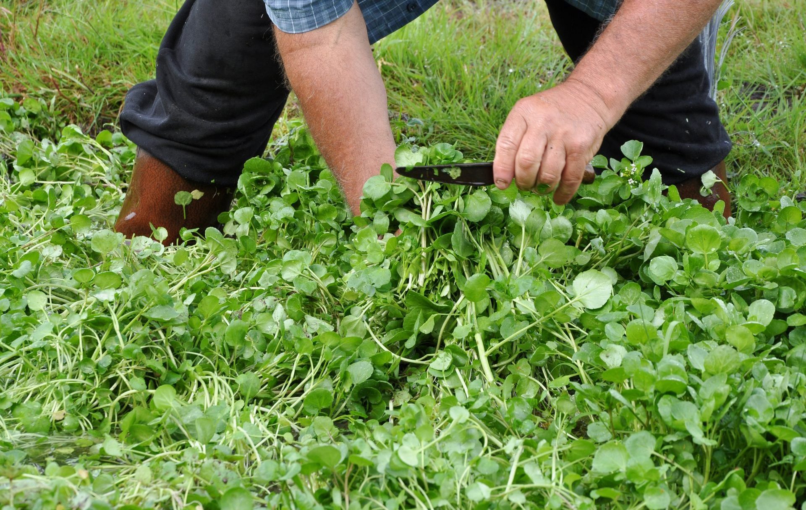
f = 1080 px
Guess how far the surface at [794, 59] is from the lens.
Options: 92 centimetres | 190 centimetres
190 centimetres
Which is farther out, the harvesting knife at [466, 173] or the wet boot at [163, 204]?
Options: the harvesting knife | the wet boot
the wet boot
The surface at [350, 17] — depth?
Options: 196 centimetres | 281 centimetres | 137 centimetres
137 centimetres
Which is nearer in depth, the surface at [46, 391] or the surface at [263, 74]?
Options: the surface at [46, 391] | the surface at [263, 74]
the surface at [46, 391]
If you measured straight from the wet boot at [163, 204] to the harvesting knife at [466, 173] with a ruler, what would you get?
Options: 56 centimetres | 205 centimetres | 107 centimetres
56 centimetres
